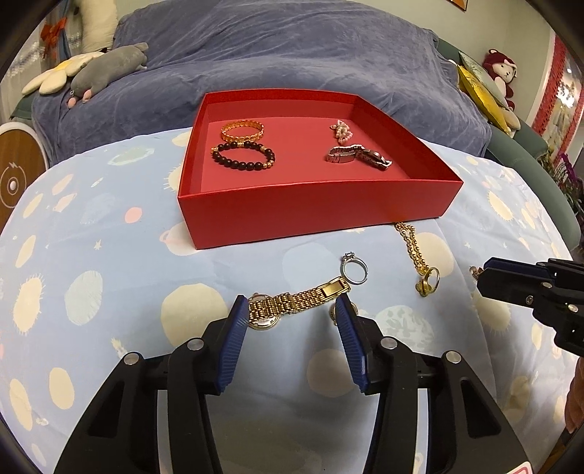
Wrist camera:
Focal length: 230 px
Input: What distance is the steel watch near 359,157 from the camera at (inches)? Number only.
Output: 10.1
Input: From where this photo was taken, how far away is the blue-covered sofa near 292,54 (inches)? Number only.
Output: 29.7
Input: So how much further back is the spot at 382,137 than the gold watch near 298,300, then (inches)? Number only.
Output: 5.3
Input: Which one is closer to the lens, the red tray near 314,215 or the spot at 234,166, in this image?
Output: red tray near 314,215
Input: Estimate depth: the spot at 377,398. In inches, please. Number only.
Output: 4.1
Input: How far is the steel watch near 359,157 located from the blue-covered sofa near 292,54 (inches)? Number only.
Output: 35.7
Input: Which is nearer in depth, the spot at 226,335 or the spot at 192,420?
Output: spot at 192,420
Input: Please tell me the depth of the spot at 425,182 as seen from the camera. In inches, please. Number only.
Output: 6.1
